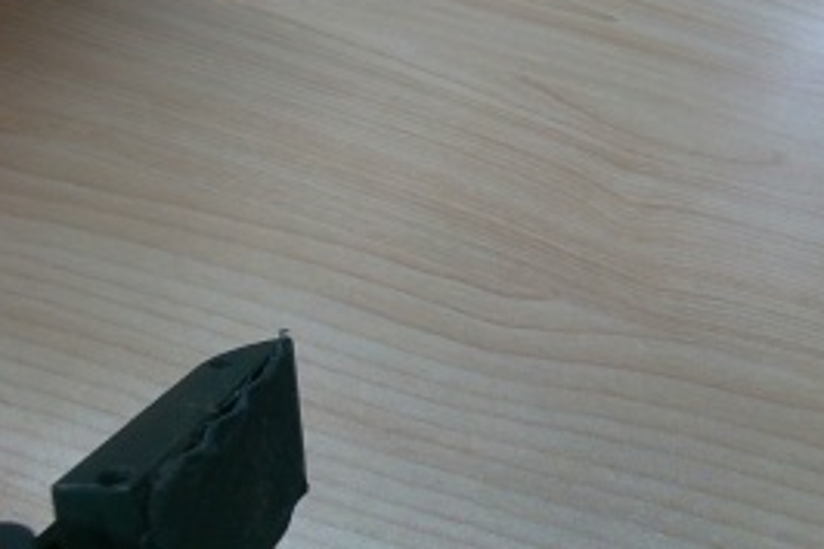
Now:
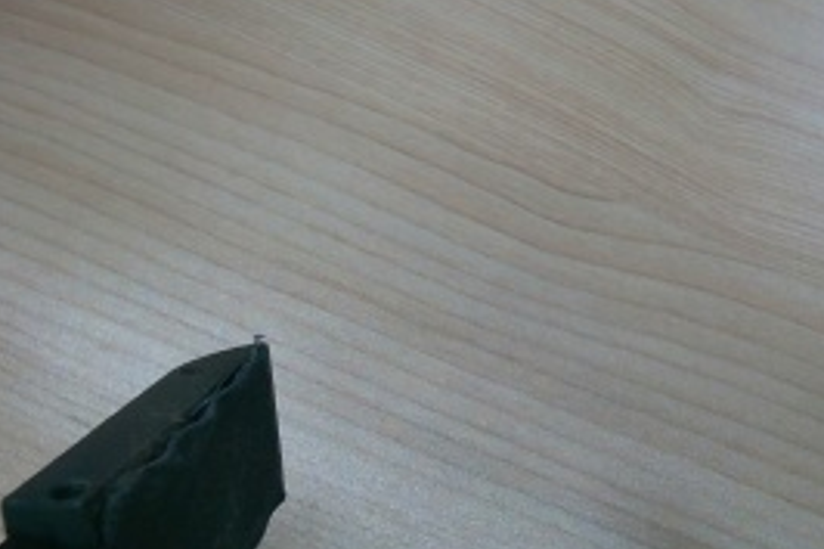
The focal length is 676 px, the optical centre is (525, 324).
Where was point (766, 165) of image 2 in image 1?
[678, 250]
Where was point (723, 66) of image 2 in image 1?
[633, 166]
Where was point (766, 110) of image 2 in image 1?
[674, 200]
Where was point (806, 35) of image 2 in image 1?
[704, 129]
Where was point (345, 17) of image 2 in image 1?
[296, 160]
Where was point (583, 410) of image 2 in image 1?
[534, 490]
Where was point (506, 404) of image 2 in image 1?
[466, 492]
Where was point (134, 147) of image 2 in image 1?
[119, 299]
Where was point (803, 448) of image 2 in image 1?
[731, 499]
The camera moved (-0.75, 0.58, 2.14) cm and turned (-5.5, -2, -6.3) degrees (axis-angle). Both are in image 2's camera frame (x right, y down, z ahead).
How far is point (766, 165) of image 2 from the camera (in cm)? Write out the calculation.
Same point in image 1: (678, 250)
Lens distortion: small
With the camera's turn undone = (678, 250) rotated by (5.5, 2, 6.3) degrees = (716, 202)
Parallax in x = 716 − 766 = -50 px
Pixels from centre = 716 − 525 = 191 px
Depth = (focal length × move right − pixels from centre × move ahead) / parallax = (676 × (-0.75) − 191 × 2.14) / (-50) = (-507 − 408.74) / (-50) = -915.74 / (-50) = 18.3 cm
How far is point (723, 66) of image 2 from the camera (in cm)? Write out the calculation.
Same point in image 1: (633, 166)
Lens distortion: small
With the camera's turn undone = (633, 166) rotated by (5.5, 2, 6.3) degrees = (682, 109)
Parallax in y = 109 − 66 = 43 px
Pixels from centre = 109 − 324 = -215 px
Depth = (focal length × move down − pixels from centre × move ahead) / parallax = (676 × 0.58 − (-215) × 2.14) / 43 = (392.08 − (-460.1)) / 43 = 852.18 / 43 = 19.8 cm
